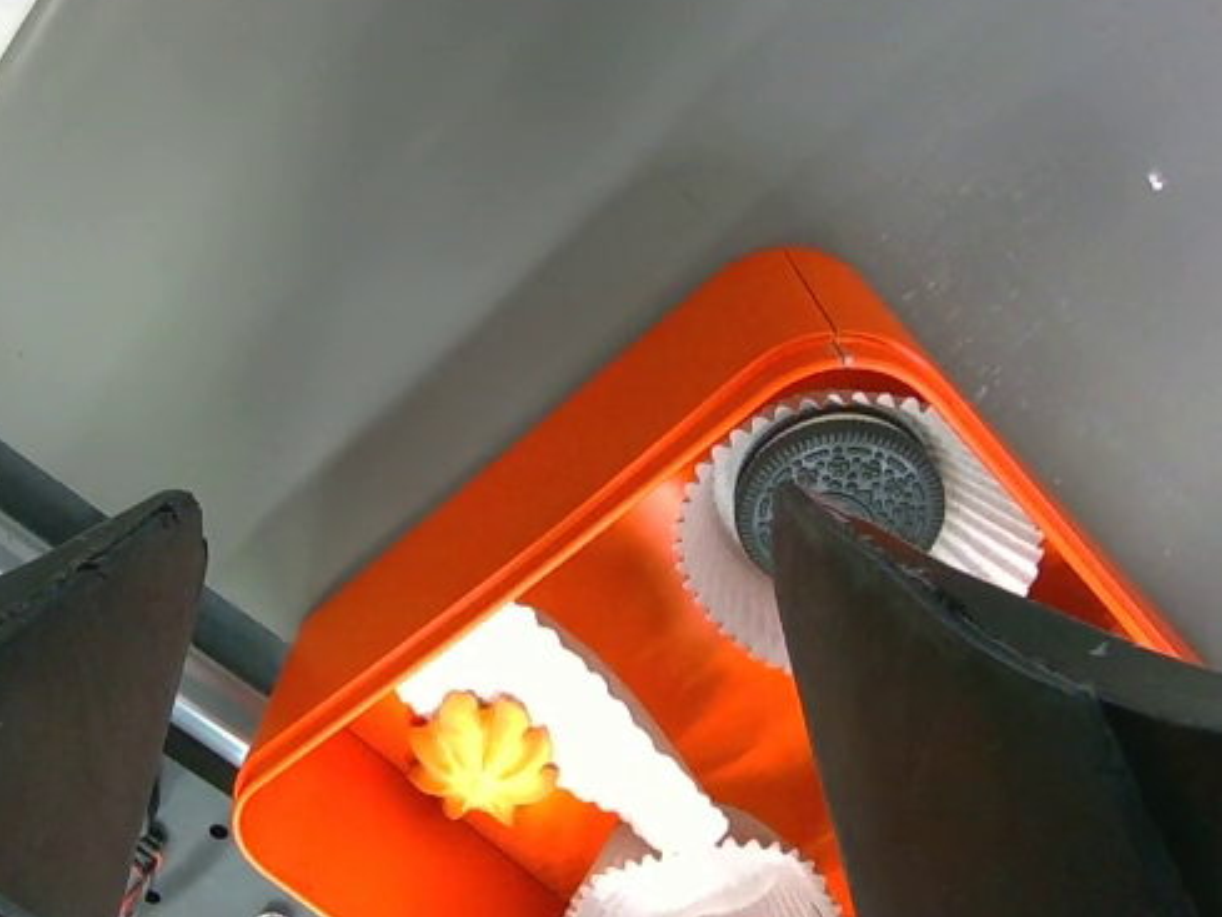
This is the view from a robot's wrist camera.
Along the viewing direction, how far away is the yellow flower cookie located at (488, 753)?
0.262 m
Does the yellow flower cookie located at (488, 753) stretch wider than 0.017 m?
yes
